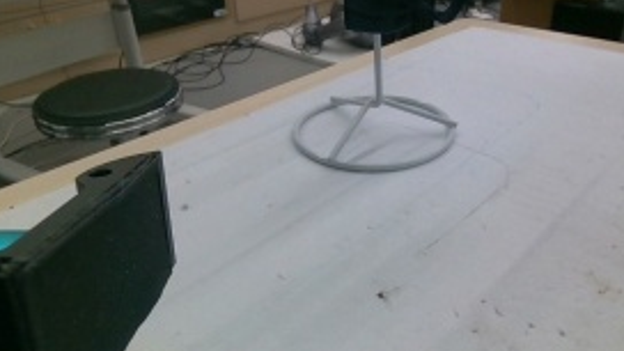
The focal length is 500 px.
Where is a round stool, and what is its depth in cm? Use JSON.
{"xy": [108, 104], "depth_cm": 107.4}
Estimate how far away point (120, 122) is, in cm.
104.4
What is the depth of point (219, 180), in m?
0.362
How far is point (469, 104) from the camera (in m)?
0.468
